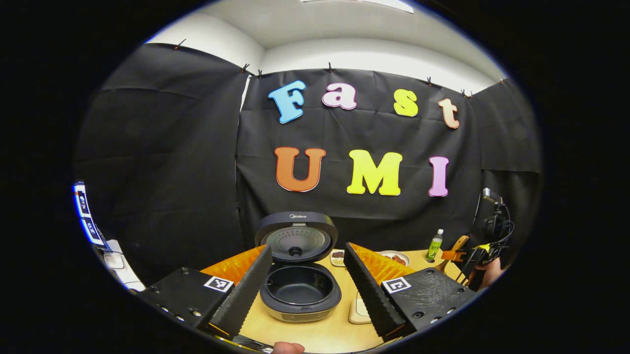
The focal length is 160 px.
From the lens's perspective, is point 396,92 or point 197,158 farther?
point 396,92

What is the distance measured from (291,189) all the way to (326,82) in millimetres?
833

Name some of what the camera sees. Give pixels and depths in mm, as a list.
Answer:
- rice cooker (300,292): 380 mm

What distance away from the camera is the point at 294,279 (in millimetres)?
418

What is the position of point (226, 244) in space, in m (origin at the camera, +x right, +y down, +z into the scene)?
(-0.577, 0.483, 0.834)

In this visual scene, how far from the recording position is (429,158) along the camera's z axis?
784 mm

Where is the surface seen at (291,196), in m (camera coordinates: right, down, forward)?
(-0.139, 0.117, 0.937)

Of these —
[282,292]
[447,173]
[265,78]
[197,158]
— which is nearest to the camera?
[282,292]

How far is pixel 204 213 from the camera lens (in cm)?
71.2

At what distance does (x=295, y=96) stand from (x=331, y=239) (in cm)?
96.9

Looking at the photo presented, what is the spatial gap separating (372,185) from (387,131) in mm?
386

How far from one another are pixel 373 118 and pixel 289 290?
3.440 ft

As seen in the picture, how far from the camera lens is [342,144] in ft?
2.930

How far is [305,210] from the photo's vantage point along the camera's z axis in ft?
3.029

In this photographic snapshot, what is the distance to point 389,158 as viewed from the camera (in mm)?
846

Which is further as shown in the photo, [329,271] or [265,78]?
[265,78]

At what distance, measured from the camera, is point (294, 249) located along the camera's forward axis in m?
0.412

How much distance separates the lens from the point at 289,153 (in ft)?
3.082
